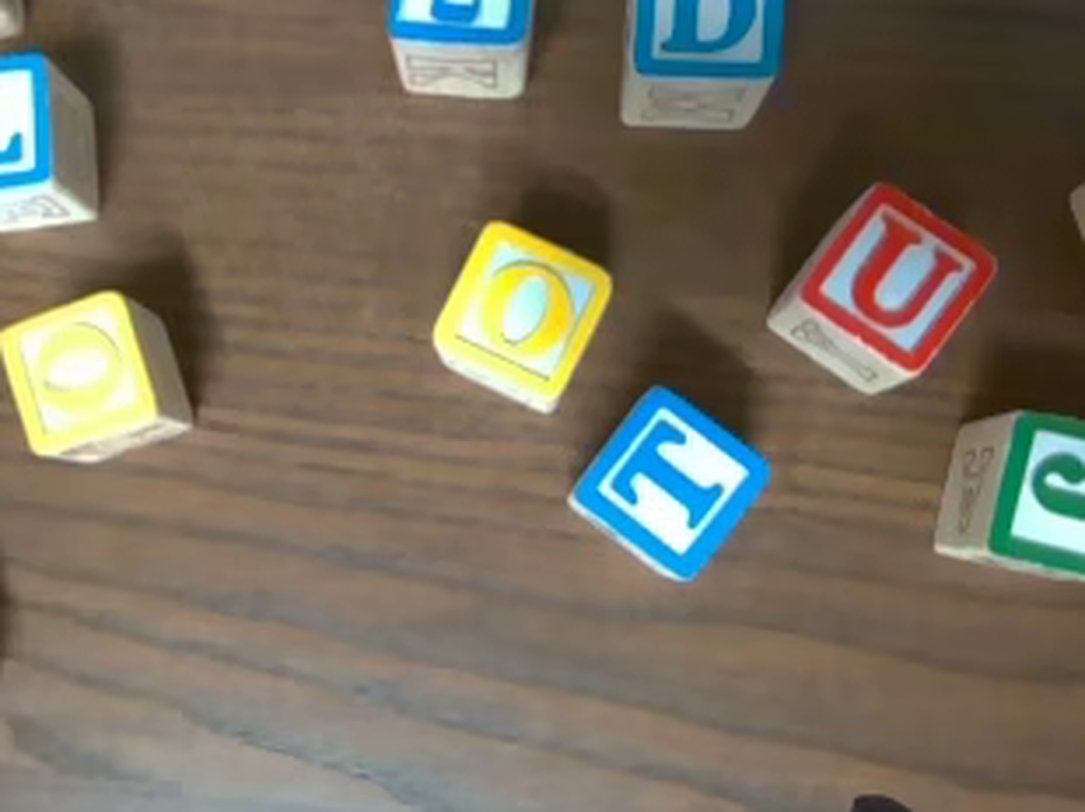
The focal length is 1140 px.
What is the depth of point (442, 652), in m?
0.269
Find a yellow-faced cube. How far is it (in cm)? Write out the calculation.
Location: (526, 306)
Endpoints: (487, 384), (556, 246)
Size in pixels = √((556 - 487)² + (384 - 246)²) = 154 px
Physical size ≈ 3.3 cm
Depth = focal length · physical size / size in pixels = 1140 · 3.3 / 154 = 24.4 cm
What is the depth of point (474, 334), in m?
0.241
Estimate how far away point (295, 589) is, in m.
0.273
